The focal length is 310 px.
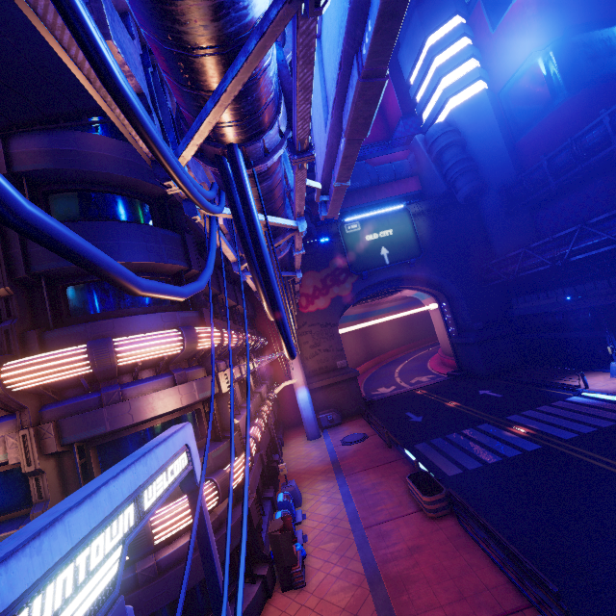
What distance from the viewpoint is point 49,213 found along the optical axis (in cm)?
943

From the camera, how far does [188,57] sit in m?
2.97

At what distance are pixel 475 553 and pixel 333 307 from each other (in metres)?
22.4

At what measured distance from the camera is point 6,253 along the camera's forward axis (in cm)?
830

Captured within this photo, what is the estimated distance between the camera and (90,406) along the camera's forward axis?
8375 mm

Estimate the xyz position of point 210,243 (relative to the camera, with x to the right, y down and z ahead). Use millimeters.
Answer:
(-1583, -1037, 4992)

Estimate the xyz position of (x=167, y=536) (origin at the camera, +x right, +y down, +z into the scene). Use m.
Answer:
(-3.67, 5.99, 8.07)

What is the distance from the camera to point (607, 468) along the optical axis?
41.1ft

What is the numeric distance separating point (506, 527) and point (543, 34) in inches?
1387

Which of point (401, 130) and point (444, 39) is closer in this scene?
point (444, 39)

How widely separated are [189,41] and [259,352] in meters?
27.0

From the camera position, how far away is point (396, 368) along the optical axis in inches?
1984

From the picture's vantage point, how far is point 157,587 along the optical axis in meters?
8.02

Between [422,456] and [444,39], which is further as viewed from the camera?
[444,39]

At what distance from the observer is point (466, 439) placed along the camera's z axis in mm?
18453

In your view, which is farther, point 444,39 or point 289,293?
point 444,39

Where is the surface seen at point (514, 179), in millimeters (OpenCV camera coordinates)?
(20026, -12463, 29875)

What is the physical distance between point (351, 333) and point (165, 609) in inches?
1936

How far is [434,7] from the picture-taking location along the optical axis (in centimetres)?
3278

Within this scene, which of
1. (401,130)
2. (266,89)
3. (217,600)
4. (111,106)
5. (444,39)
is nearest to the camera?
(111,106)

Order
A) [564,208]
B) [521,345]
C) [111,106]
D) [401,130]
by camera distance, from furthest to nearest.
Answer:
[401,130] > [521,345] > [564,208] > [111,106]

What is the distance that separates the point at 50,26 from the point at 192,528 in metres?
3.77

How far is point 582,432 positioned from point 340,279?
2083cm
